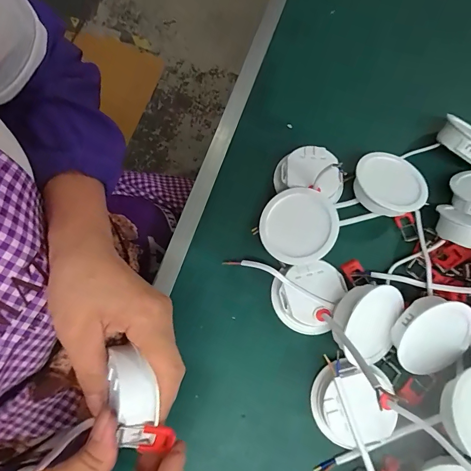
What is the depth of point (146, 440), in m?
0.20
